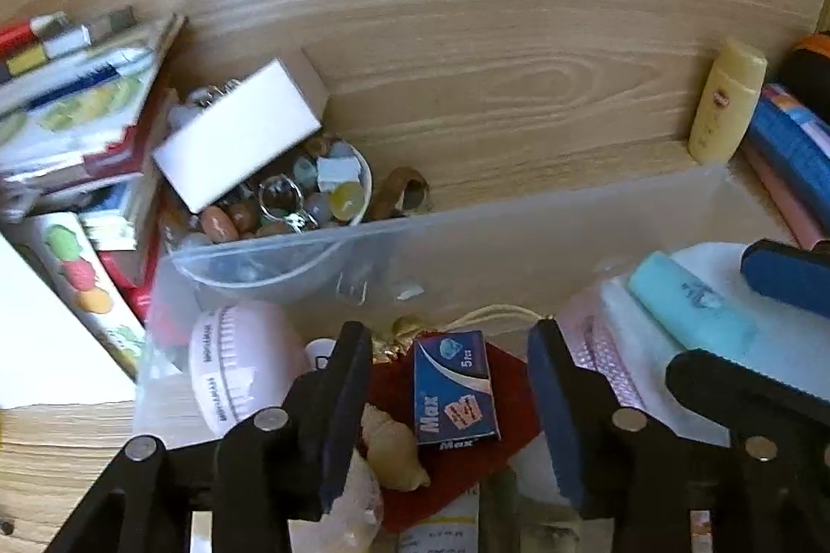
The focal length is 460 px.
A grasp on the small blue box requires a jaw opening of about 3 centimetres.
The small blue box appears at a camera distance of 15 centimetres.
